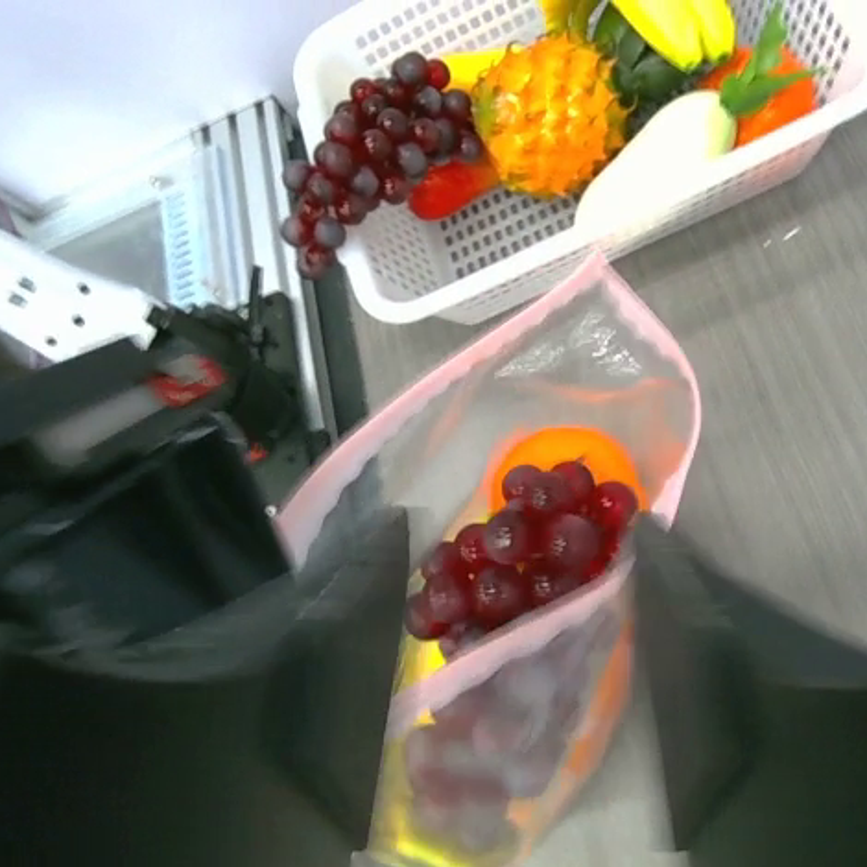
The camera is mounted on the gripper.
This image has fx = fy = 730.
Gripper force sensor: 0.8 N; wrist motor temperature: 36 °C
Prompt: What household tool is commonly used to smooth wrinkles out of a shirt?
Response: An iron

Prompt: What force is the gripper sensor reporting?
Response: 0.8 N

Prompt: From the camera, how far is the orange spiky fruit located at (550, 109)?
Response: 46.3 cm.

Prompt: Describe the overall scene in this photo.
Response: A dark gripper is at a clear bag with a pink edge that has fruit inside, over a grey surface. Behind it is a white basket of colourful fruits and vegetables, and some metal and black equipment is on the left.

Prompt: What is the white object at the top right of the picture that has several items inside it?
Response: It is a white plastic basket with holes in its sides and bottom.

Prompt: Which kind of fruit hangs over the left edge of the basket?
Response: A bunch of dark red grapes hangs over the left edge of the basket.

